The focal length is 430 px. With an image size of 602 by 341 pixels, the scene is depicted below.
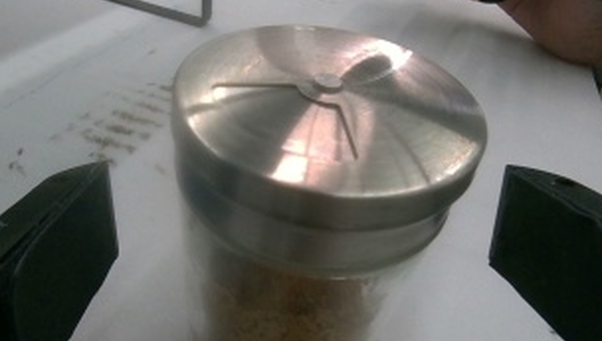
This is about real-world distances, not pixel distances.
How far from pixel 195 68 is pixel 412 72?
0.037 meters

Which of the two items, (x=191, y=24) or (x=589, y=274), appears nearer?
(x=589, y=274)

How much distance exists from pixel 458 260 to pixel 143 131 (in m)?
0.154

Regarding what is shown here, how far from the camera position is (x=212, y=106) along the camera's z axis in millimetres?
60

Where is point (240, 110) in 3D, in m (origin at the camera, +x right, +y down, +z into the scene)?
(-0.009, -0.009, 0.060)

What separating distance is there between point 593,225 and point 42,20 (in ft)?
1.065

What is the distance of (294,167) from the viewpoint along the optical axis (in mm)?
54

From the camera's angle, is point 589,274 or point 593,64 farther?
point 593,64

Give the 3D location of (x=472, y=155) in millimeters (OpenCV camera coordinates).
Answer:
(23, -2, 62)

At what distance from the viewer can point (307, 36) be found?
0.068 m

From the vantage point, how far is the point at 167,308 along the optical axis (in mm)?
144

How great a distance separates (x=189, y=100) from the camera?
60 mm

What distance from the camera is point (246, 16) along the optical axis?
328 mm

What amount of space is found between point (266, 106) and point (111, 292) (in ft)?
0.374

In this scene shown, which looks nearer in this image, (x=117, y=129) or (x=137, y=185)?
(x=137, y=185)

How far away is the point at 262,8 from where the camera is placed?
0.343 meters

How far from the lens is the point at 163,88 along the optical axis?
238mm
